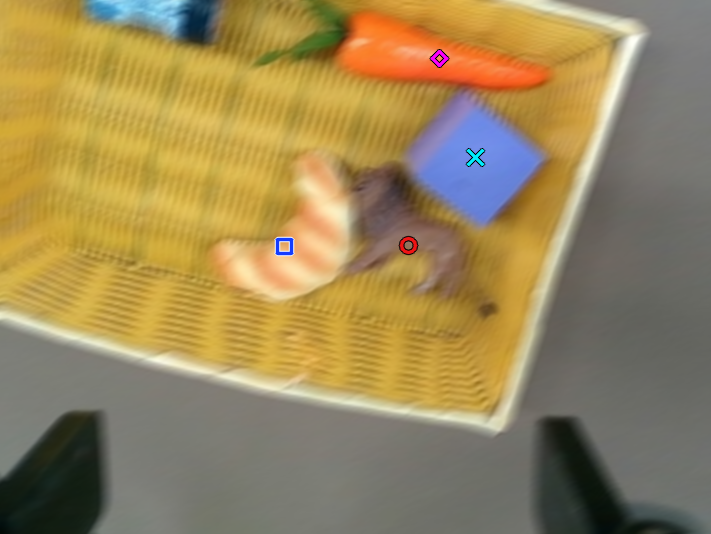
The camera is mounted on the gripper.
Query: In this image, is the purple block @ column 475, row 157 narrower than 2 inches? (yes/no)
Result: No.
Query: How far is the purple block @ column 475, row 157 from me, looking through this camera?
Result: 18.3 inches.
